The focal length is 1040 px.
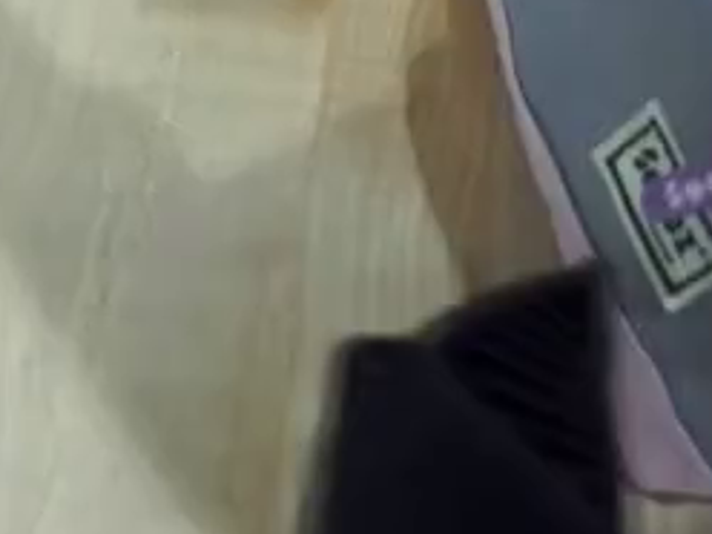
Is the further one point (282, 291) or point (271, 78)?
point (271, 78)

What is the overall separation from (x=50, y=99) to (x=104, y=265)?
4.5 cm

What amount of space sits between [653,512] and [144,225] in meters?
0.14

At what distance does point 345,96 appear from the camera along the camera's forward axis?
276mm

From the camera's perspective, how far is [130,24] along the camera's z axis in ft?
0.90

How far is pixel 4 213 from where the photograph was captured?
0.826ft

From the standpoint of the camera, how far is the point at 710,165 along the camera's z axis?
0.20 metres

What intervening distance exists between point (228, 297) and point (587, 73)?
0.10m

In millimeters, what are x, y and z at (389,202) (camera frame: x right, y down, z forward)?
(9, -16, 265)

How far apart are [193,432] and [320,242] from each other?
0.05 meters

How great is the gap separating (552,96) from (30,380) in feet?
0.41

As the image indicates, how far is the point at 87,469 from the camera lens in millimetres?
233

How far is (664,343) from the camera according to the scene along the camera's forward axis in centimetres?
22.4

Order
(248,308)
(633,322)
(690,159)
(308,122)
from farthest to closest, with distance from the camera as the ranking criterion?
1. (308,122)
2. (248,308)
3. (633,322)
4. (690,159)

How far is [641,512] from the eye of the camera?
9.65 inches

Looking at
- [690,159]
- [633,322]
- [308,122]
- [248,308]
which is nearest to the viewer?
[690,159]

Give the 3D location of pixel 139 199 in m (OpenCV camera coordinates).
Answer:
(-0.049, -0.016, 0.257)

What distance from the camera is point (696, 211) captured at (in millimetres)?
205

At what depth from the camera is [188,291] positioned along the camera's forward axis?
250 mm

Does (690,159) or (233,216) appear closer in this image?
(690,159)

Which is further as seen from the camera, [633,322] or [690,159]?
[633,322]

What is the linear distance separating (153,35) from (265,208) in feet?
0.18

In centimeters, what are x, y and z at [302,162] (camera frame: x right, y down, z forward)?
(-1.2, -2.6, 26.6)
